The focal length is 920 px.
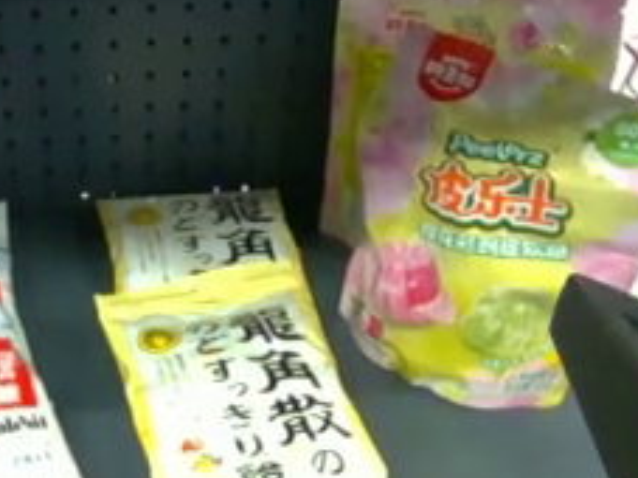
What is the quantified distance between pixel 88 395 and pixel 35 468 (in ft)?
0.252

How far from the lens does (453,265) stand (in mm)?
524

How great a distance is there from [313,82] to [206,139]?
0.255 ft

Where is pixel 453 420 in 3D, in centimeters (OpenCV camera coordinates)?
(7.5, 10.5, 55.2)

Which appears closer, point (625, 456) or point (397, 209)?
point (625, 456)

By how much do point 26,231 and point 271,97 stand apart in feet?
0.607

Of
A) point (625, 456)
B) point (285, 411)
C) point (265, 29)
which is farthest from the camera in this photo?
point (265, 29)

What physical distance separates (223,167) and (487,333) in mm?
219

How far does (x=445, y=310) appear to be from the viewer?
1.753 feet

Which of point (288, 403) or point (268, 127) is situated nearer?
point (288, 403)

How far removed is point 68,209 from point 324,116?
0.184m

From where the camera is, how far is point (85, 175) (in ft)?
2.042

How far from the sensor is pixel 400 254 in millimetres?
540

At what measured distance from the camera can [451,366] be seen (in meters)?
0.551

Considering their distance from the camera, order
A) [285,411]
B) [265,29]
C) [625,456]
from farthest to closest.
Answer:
[265,29], [285,411], [625,456]

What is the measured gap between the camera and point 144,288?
570mm

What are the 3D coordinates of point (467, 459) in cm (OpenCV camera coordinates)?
(8.0, 12.3, 53.2)

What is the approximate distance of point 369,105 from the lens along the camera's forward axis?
52.7 cm

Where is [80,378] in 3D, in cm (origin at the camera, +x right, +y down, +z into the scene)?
(-13.8, 8.0, 52.0)

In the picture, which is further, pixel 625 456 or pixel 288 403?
pixel 288 403

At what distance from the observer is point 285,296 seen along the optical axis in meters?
0.579

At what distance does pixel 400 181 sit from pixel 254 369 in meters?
0.130

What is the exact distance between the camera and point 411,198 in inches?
20.76
